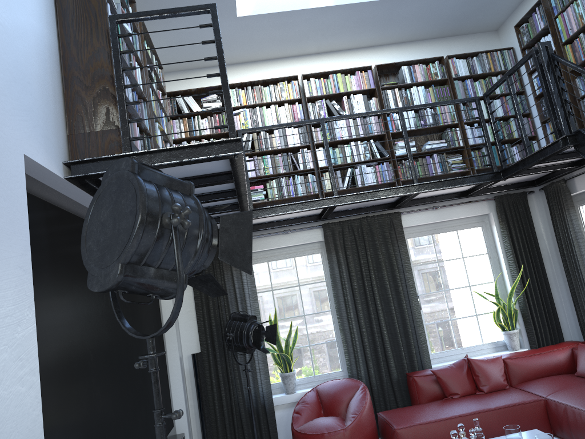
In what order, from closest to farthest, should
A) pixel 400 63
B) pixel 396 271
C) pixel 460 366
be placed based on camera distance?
pixel 460 366, pixel 396 271, pixel 400 63

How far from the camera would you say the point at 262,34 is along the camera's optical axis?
5.66 metres

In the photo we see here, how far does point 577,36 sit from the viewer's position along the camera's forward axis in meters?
4.82

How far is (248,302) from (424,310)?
2077 millimetres

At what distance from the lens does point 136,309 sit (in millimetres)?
4280

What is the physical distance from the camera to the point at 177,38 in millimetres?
5459

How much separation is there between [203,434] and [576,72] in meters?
5.16

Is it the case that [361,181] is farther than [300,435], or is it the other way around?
[361,181]

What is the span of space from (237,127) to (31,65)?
11.3ft

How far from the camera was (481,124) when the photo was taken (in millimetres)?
5322

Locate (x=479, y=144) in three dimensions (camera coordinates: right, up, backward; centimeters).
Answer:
(219, 64, -595)

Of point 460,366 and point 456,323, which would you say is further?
point 456,323

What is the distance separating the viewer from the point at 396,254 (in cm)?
585

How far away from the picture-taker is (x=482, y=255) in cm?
612

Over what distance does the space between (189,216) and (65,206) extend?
1826 mm

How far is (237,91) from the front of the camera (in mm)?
5919

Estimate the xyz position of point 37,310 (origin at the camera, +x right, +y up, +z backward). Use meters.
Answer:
(-1.20, -0.52, -2.38)

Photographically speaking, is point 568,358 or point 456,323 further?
point 456,323

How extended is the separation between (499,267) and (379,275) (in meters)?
1.53

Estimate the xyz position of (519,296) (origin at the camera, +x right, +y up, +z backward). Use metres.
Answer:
(2.57, -1.10, -5.75)

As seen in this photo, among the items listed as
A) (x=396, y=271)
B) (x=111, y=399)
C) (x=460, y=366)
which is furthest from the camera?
(x=396, y=271)

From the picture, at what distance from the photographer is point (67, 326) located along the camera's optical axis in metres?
2.70

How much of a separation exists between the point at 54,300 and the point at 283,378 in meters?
3.44
